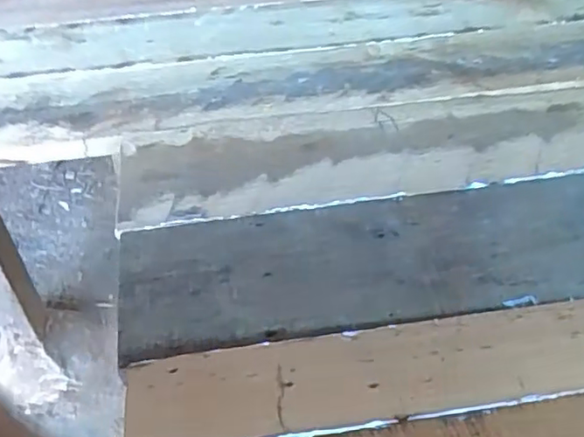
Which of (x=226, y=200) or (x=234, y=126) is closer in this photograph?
(x=226, y=200)

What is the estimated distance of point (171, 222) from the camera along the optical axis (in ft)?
2.12

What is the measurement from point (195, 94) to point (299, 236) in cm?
33.1

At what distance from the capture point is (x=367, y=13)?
43.02 inches

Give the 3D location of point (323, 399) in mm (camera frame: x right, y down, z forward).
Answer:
(24, 143, 474)

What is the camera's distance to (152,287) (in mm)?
573

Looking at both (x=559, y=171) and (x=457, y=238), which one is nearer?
(x=457, y=238)

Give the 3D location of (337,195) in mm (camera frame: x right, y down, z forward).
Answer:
(50, -26, 687)

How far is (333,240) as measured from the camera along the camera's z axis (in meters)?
0.62

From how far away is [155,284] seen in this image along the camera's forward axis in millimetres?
575

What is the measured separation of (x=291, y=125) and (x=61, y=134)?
0.30 meters

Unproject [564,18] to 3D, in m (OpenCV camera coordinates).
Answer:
(0.451, -0.330, 1.038)

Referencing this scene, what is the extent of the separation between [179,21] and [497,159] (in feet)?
2.00

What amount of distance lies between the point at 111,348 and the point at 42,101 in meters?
1.04

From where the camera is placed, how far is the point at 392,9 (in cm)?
110.1

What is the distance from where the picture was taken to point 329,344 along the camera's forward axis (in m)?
0.52

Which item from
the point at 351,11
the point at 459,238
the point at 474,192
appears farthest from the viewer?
the point at 351,11

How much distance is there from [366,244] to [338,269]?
0.168 ft

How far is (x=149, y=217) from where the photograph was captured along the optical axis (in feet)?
2.15

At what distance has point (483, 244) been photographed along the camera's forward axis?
613 millimetres

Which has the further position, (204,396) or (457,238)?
(457,238)

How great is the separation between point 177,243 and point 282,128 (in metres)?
0.24

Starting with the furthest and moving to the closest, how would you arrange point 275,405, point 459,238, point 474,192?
point 474,192
point 459,238
point 275,405
